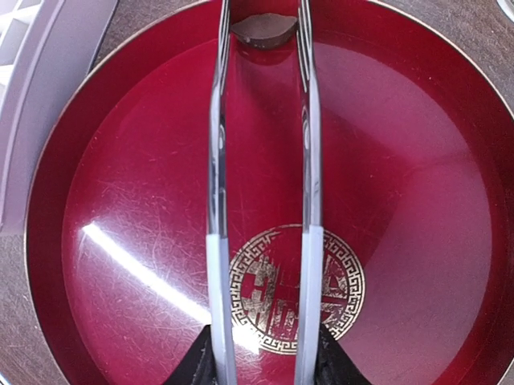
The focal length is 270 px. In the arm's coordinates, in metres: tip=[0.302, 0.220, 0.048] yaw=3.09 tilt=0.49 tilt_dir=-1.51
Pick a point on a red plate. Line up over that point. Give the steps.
Red plate: at (418, 132)
Spot straight below the gripper: (269, 307)
Offset right in the image ≈ 0.081 m
Offset up in the image ≈ 0.085 m
Image right, in the arm's axes = (cos(yaw), sin(yaw)) = (cos(3.09), sin(3.09)) = (-0.999, 0.052)
Image up, in the arm's axes = (-sin(yaw), cos(yaw)) = (-0.052, -0.999)
Move = offset right × image right + offset up × image up = 0.081 × (-0.999, 0.052) + 0.085 × (-0.052, -0.999) = (-0.085, -0.081) m
New position = tip + move = (0.302, 0.220) + (-0.085, -0.081) = (0.217, 0.139) m
Distance to move = √((-0.085)² + (-0.081)²) = 0.117 m
Lined up to begin with (within 0.02 m)? 0.117 ≥ 0.02, so no
